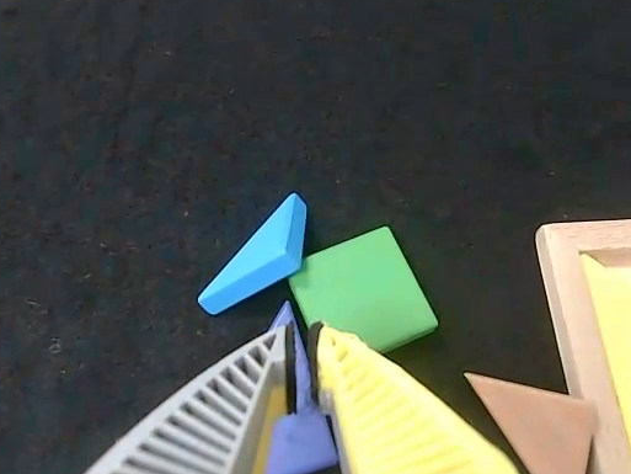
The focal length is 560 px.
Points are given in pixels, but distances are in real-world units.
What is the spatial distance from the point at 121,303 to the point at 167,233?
0.03m

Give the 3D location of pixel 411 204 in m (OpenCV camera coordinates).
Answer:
(0.033, -0.011, 0.190)

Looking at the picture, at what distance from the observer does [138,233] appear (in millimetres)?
187

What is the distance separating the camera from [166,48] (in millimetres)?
221

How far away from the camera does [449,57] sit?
217 millimetres

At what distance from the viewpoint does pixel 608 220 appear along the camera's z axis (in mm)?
182

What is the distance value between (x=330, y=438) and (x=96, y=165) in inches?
4.86

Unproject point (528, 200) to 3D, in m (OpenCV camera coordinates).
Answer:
(0.072, -0.013, 0.190)

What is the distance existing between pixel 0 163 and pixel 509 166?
17.8cm

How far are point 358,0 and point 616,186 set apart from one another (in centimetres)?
12.2

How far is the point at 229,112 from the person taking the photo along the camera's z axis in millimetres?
207

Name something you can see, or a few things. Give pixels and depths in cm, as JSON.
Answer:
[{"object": "purple triangle", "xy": [297, 441], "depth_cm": 14.8}, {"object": "green square", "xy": [363, 288], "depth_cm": 16.7}, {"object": "blue triangle", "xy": [258, 260], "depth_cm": 16.4}]

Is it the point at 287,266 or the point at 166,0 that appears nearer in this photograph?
the point at 287,266

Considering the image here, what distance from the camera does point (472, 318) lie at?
17.3 cm

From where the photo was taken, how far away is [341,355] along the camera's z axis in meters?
0.12

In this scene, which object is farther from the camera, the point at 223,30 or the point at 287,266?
the point at 223,30

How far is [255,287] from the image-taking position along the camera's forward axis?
16.7 cm

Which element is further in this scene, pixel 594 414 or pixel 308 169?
pixel 308 169
